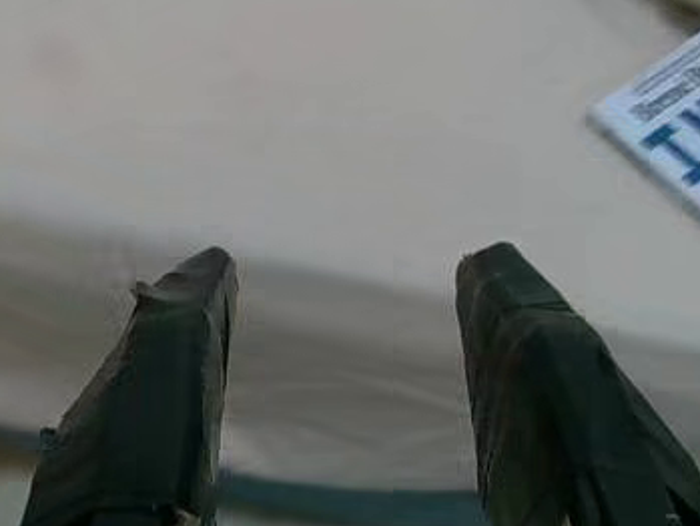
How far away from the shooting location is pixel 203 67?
1.593ft

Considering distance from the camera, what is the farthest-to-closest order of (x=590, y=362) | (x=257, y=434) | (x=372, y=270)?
1. (x=257, y=434)
2. (x=372, y=270)
3. (x=590, y=362)

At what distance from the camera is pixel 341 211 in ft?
1.458

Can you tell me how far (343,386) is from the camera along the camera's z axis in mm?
484

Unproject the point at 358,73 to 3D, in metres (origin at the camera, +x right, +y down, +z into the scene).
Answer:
(0.005, -0.117, 0.498)

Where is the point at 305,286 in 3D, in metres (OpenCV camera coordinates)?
(-0.024, 0.011, 0.433)

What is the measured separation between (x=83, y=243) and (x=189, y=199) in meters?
0.064

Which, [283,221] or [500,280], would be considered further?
[283,221]

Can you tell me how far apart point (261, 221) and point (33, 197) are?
0.126m

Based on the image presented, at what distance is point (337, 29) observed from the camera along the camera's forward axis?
51.5cm

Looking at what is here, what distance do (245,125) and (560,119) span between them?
0.187m

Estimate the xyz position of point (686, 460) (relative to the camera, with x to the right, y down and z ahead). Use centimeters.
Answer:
(2.9, 1.7, 7.7)

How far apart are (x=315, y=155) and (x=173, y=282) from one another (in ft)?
1.216

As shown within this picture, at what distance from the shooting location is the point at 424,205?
45.3 cm

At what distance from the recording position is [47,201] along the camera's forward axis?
430 mm

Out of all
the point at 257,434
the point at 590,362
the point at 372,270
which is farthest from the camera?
the point at 257,434

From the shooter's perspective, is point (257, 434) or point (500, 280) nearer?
point (500, 280)

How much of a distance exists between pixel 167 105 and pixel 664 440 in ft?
1.403

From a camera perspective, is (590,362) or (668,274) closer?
(590,362)

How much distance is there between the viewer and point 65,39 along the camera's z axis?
0.485 meters

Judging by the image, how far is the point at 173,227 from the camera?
0.432m

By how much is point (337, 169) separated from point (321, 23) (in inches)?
4.63

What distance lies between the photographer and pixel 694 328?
1.437 ft
